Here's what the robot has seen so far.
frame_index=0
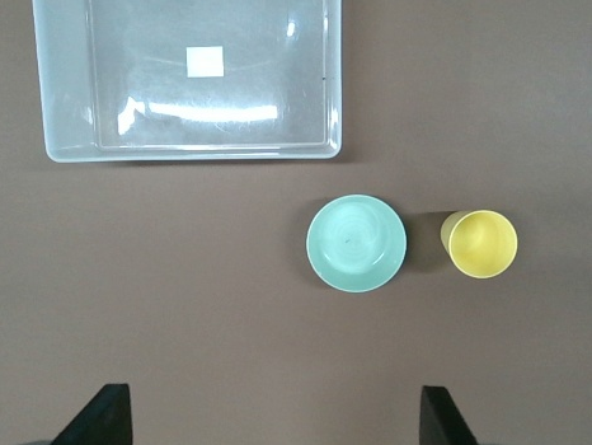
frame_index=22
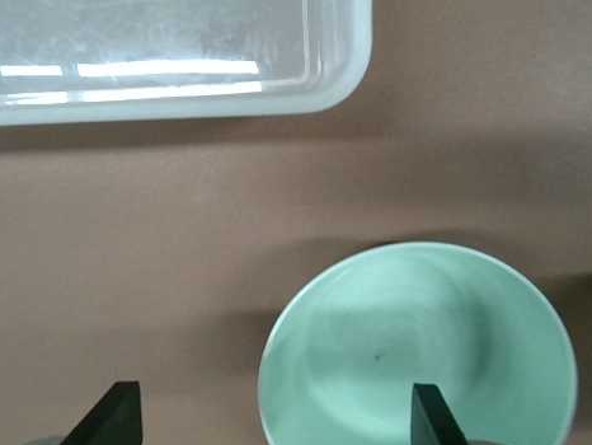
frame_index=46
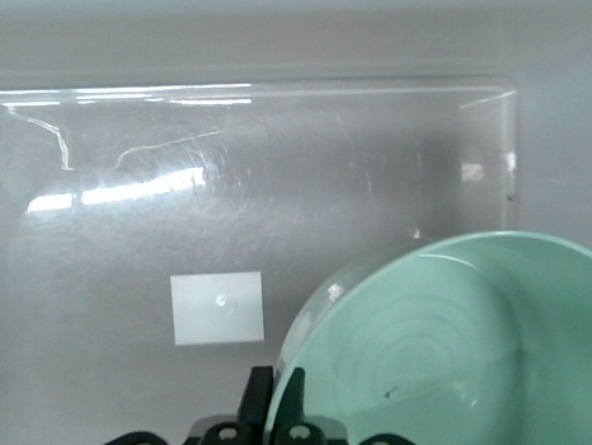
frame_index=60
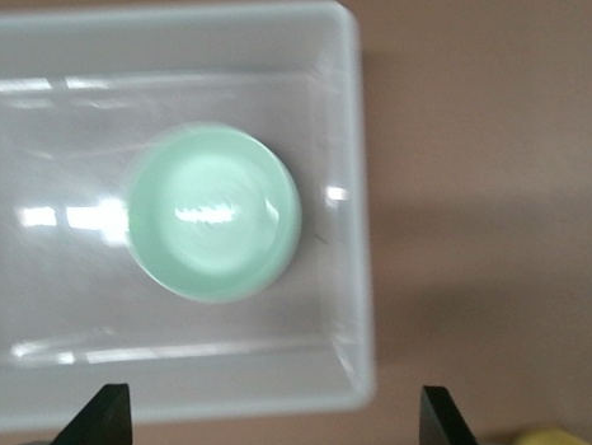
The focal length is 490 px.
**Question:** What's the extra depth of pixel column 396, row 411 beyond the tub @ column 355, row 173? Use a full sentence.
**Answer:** Taking the tub @ column 355, row 173 as the reference, pixel column 396, row 411 is farther away by 9.9 cm.

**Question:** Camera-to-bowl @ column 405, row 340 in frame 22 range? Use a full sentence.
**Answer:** The depth of the bowl @ column 405, row 340 in frame 22 is 21.8 cm.

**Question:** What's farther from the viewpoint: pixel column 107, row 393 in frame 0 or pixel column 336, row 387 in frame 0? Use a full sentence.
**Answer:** Of pixel column 107, row 393 in frame 0 and pixel column 336, row 387 in frame 0, the one farther from the camera is pixel column 336, row 387 in frame 0.

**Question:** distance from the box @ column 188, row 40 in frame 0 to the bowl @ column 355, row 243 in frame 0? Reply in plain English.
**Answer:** Straight-line distance, the box @ column 188, row 40 in frame 0 to the bowl @ column 355, row 243 in frame 0: 32.6 cm.

